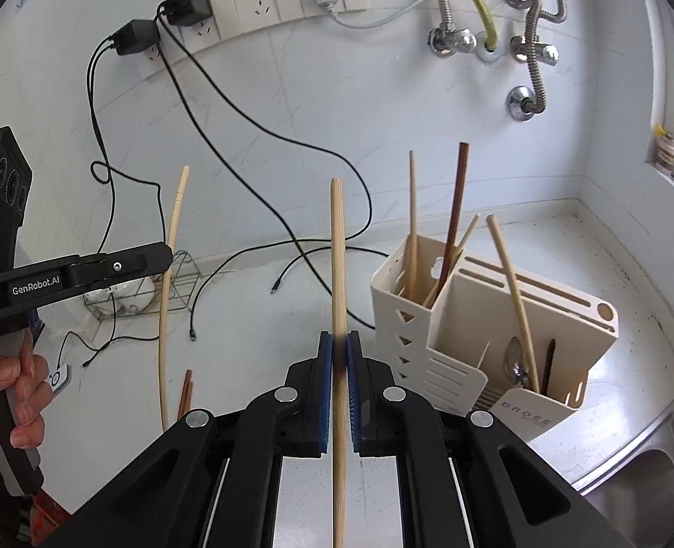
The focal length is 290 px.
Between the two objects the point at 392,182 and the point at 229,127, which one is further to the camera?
the point at 392,182

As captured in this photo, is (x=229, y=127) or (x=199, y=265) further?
(x=199, y=265)

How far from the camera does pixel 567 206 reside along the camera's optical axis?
1.547 ft

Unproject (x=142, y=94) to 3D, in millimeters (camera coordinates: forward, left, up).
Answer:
(300, 305, 280)

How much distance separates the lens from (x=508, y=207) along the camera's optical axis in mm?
480

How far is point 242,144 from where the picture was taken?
0.39m

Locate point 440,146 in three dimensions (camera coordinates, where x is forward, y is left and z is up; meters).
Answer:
(0.406, -0.167, 0.205)

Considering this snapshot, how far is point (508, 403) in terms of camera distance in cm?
19.9

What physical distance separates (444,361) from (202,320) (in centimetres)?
41.0

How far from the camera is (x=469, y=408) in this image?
24.7cm

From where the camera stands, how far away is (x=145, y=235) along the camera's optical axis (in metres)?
0.49

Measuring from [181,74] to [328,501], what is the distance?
22.87 inches

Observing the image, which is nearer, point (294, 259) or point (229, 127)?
point (229, 127)

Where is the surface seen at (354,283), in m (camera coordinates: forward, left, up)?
(0.461, -0.028, -0.016)

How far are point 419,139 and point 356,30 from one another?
197 mm

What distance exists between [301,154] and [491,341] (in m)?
0.36

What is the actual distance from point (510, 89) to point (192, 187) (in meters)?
0.56

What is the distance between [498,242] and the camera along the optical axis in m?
0.15

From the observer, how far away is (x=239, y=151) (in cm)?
39.8

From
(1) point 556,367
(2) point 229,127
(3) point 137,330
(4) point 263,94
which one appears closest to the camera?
(1) point 556,367

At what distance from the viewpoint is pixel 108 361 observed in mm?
419

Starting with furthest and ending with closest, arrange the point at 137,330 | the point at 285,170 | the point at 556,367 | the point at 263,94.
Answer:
1. the point at 137,330
2. the point at 285,170
3. the point at 263,94
4. the point at 556,367

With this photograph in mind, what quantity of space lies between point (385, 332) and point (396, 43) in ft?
1.23
